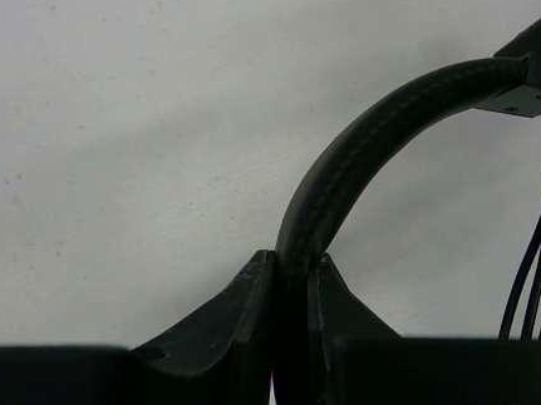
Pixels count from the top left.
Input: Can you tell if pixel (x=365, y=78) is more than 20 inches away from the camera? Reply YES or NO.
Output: NO.
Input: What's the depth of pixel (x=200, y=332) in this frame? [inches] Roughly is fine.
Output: ~3 inches.
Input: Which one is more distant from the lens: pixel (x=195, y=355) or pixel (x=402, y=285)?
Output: Pixel (x=402, y=285).
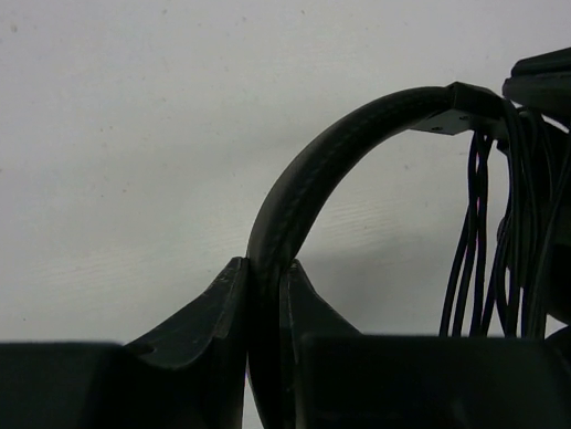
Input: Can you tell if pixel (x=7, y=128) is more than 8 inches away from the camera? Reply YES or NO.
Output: YES.
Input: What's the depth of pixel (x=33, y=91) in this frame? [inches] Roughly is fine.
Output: ~15 inches.
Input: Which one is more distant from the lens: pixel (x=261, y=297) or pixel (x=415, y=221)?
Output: Pixel (x=415, y=221).
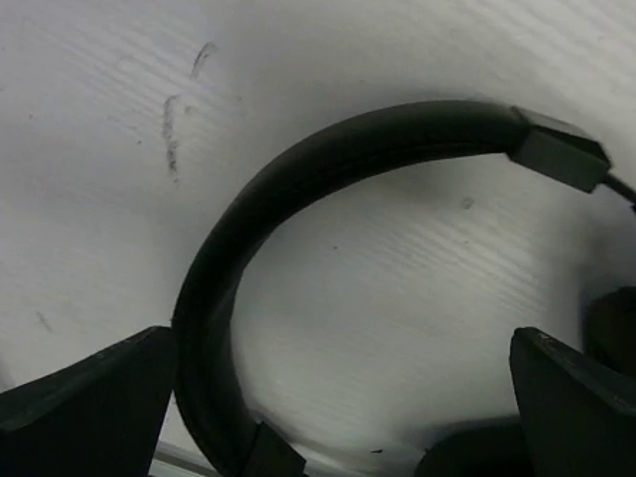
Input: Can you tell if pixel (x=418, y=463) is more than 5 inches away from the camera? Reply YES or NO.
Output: YES.
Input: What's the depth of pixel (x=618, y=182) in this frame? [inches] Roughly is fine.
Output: ~6 inches.
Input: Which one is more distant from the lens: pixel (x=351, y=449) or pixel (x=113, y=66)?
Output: Pixel (x=351, y=449).
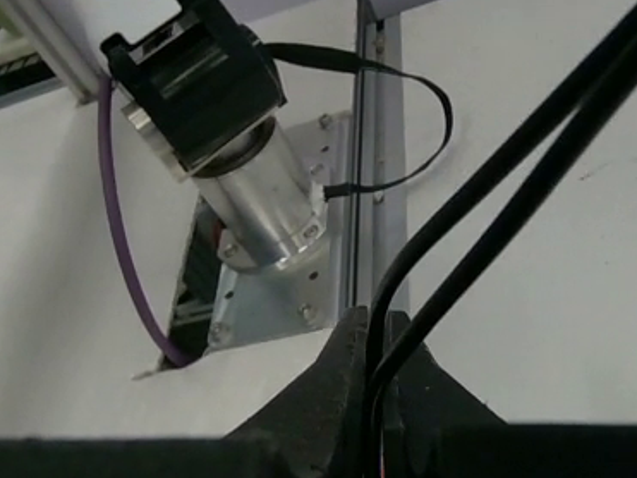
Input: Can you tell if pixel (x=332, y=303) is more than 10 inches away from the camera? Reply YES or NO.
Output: YES.
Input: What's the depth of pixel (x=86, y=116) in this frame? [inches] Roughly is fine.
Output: ~28 inches.
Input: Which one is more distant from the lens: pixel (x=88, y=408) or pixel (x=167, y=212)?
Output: Pixel (x=167, y=212).
